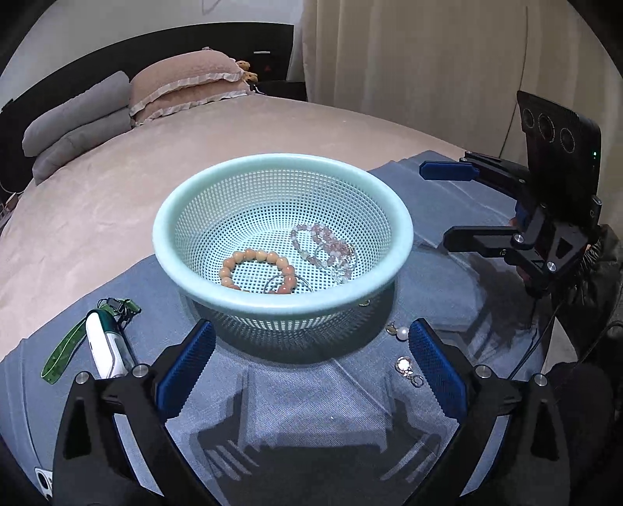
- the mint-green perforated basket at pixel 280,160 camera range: 26 centimetres
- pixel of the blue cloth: 311,409
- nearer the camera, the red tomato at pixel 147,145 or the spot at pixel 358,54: Not in the image
